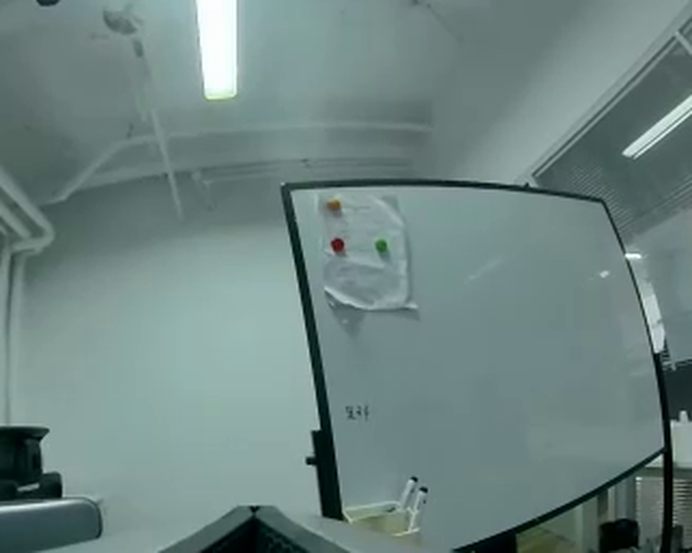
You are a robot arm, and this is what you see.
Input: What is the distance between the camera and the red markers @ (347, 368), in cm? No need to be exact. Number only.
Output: Not in frame.
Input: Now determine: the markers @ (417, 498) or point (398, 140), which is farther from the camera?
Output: point (398, 140)
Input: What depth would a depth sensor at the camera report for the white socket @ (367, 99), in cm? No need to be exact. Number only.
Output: No white socket visible.
